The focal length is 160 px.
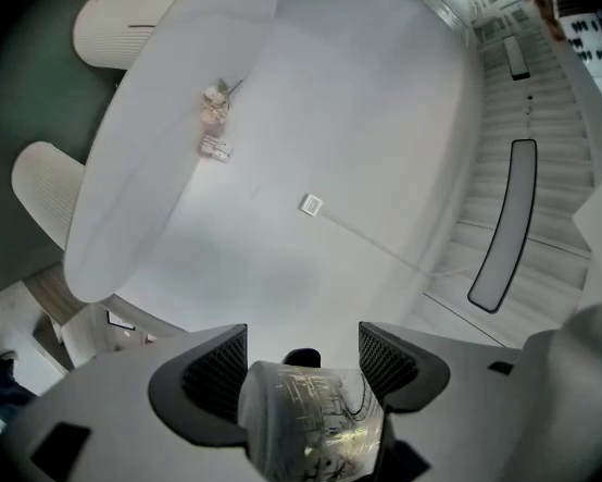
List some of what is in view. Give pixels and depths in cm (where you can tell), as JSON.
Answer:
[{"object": "table", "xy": [292, 130], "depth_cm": 65.0}, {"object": "bottle", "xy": [313, 428]}]

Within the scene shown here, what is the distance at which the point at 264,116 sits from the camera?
63.2 cm

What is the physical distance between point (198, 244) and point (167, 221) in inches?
7.65

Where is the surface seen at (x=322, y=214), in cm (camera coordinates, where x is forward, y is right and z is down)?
(75.9, 9.9, -12.3)

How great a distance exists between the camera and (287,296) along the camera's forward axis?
82.3 cm

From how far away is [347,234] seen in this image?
81.0 centimetres

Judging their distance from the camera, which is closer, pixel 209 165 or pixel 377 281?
pixel 209 165

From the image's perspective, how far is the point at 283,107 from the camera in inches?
24.98

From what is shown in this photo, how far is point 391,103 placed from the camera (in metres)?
0.705

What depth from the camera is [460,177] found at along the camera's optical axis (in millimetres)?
892

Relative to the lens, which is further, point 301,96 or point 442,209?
point 442,209

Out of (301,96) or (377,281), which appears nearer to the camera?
(301,96)

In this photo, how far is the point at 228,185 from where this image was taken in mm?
676

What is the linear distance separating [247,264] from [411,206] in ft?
3.205

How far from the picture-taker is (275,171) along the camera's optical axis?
678mm

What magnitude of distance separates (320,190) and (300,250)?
29.5 centimetres

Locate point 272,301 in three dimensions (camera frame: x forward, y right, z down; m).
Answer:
(0.815, -0.151, 0.315)

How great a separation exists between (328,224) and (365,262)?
0.318 m
